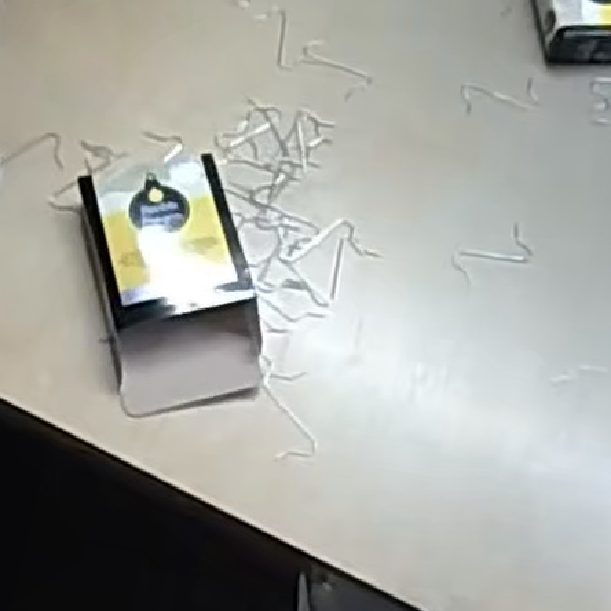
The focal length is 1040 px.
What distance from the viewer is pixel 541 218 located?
1.487 feet

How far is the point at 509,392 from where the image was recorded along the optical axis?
416mm

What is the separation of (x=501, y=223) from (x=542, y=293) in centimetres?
3.7

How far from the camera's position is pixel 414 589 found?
37.9 cm

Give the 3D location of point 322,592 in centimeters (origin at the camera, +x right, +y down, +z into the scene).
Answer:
(0.7, 10.9, 39.2)

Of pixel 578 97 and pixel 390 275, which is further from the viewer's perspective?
pixel 578 97

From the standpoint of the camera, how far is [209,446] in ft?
1.298

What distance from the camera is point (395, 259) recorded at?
0.439 meters

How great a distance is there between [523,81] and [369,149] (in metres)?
0.084

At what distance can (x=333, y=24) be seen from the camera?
491 millimetres

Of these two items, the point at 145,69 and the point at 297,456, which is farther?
the point at 145,69

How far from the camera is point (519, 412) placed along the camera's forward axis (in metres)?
0.413

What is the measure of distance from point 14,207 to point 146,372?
0.312ft

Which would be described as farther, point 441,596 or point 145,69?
point 145,69

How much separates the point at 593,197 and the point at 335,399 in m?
0.152

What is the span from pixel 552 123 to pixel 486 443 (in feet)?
0.524

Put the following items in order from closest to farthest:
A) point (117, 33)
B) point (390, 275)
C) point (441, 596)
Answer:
point (441, 596) < point (390, 275) < point (117, 33)

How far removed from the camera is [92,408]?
39.4 cm

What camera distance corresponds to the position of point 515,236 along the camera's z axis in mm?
448

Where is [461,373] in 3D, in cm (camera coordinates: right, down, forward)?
(6.3, 2.8, 41.9)

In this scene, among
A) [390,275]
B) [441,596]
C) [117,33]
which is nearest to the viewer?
[441,596]

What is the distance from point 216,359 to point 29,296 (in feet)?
0.261

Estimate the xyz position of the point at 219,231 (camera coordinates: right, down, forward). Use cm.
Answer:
(-3.4, -2.9, 41.3)
